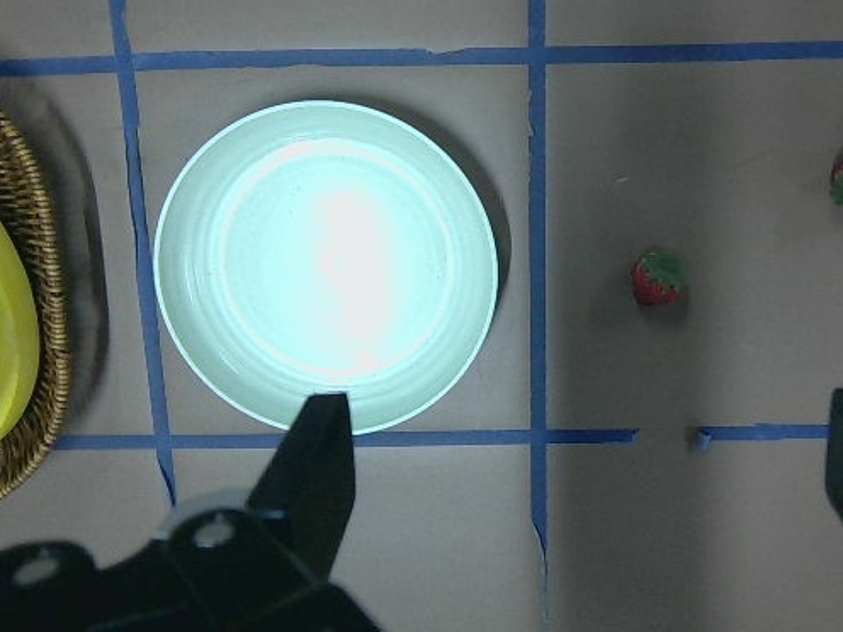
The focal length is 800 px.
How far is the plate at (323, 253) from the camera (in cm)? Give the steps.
Actual size ≈ 19.8 cm
Edges: (153, 253), (497, 277)
Size in pixels = sqrt((497 - 153)^2 + (277 - 253)^2) = 345 px
Distance = focal length * actual size / size in pixels = 800 * 19.8 / 345 = 45.9 cm
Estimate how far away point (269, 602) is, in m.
0.080
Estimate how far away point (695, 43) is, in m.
0.457
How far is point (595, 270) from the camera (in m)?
0.483
